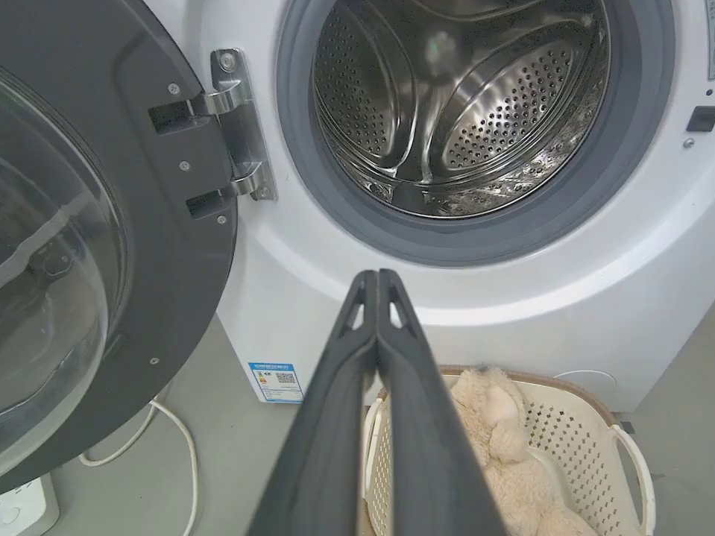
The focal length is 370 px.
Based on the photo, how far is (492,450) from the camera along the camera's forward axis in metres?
0.421

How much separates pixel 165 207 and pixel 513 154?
0.371 metres

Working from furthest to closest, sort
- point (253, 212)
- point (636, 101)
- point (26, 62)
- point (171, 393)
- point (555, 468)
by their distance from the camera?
point (171, 393) > point (555, 468) > point (253, 212) > point (636, 101) > point (26, 62)

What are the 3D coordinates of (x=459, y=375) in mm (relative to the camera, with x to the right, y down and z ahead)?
(140, 150, 499)

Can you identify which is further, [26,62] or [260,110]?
[260,110]

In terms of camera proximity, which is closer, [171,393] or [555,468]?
[555,468]

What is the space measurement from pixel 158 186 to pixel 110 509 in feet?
1.806

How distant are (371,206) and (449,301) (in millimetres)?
155

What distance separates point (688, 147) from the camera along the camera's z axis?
0.296 metres

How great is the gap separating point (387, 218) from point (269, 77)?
0.644 ft

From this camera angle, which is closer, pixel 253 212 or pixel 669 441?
pixel 253 212

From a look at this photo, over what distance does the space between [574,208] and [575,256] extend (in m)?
0.063

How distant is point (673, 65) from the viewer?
26.0cm

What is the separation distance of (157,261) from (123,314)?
0.182 ft

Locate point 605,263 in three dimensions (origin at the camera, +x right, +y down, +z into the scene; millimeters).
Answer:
(277, -4, 384)

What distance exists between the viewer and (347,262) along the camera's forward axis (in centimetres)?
43.7

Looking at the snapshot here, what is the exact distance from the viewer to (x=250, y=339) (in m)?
0.524

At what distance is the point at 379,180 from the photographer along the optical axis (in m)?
0.467

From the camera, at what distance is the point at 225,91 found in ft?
1.005

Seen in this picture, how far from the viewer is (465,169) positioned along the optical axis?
45.4 centimetres

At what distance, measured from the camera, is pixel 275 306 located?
1.555ft

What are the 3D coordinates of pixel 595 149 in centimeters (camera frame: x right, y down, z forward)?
(23.9, -12.0, 34.2)

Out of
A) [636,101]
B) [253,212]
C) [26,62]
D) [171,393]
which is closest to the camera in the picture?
[26,62]
